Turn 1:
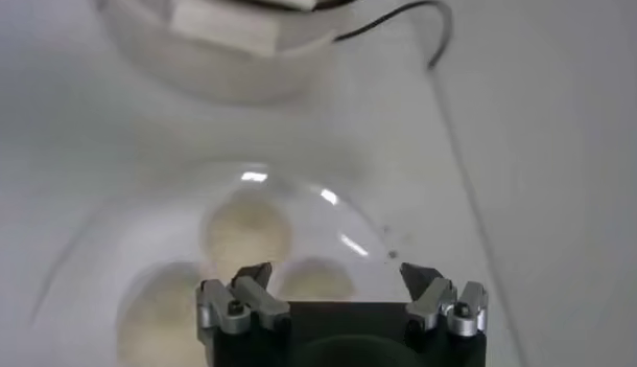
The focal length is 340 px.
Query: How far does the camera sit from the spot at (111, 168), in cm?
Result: 32.1
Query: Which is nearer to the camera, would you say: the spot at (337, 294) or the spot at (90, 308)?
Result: spot at (90, 308)
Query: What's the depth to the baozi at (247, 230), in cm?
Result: 33.6
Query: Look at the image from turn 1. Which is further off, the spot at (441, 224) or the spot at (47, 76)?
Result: spot at (441, 224)
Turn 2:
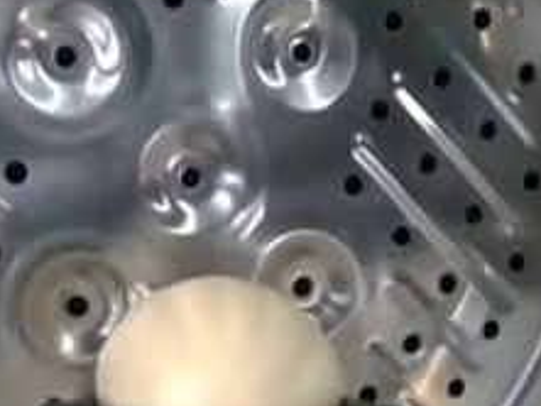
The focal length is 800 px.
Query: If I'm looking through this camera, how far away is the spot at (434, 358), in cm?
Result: 27.6
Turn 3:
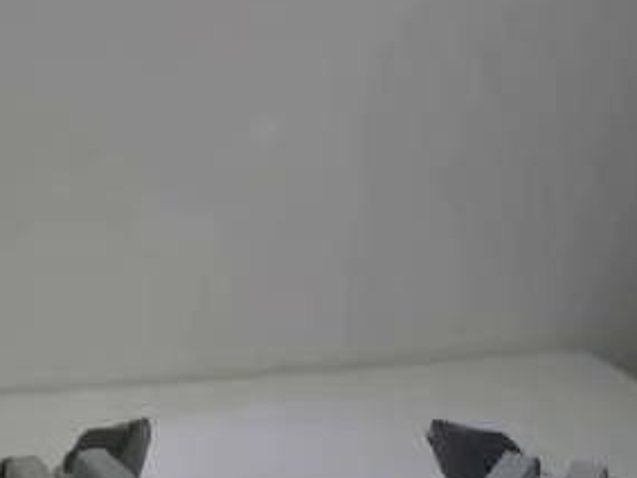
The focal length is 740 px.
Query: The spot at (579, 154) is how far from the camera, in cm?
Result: 66.5
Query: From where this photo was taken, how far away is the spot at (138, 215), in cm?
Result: 63.7
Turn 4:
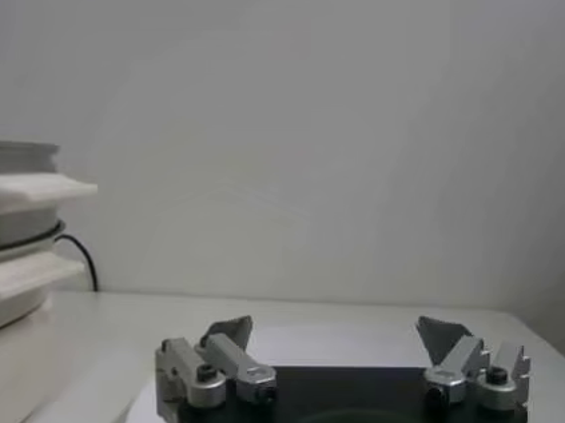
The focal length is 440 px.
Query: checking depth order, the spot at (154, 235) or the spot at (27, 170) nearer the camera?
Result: spot at (27, 170)
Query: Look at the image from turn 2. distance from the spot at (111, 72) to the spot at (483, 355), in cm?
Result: 15.8
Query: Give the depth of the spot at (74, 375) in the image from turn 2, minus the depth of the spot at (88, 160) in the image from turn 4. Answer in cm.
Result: -42.2
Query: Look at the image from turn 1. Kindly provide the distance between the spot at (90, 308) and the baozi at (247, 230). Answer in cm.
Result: 14.3
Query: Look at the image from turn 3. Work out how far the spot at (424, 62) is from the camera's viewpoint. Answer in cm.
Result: 64.0
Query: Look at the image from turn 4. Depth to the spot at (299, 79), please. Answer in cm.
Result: 62.1
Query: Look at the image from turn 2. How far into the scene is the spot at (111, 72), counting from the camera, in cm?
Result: 23.0
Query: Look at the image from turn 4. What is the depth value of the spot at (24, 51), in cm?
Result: 65.2
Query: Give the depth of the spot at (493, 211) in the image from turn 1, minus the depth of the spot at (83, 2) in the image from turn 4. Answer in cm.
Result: -19.6
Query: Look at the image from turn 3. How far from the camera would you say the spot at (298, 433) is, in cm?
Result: 50.1
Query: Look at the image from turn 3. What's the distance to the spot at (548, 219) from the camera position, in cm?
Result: 67.1
